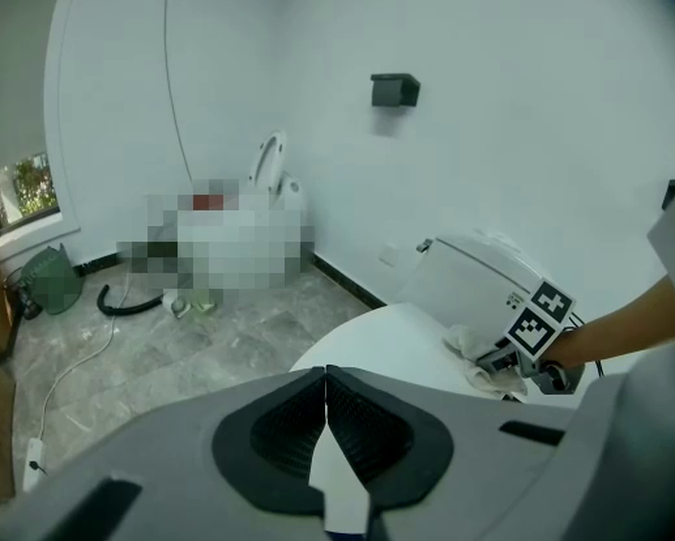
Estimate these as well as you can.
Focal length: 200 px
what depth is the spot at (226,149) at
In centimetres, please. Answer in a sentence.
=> Relative to the camera, the spot at (226,149) sits at a depth of 114.4 centimetres.
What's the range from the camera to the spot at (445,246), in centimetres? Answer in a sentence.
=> The camera is separated from the spot at (445,246) by 48.4 centimetres.
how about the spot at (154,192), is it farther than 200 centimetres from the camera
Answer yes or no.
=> No.
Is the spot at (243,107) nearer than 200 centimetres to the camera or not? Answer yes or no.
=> Yes.
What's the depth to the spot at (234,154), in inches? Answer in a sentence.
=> The estimated depth of the spot at (234,154) from the camera is 47.2 inches.
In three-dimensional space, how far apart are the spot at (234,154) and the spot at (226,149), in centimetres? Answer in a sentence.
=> Going straight from the spot at (234,154) to the spot at (226,149) covers 6.9 centimetres.
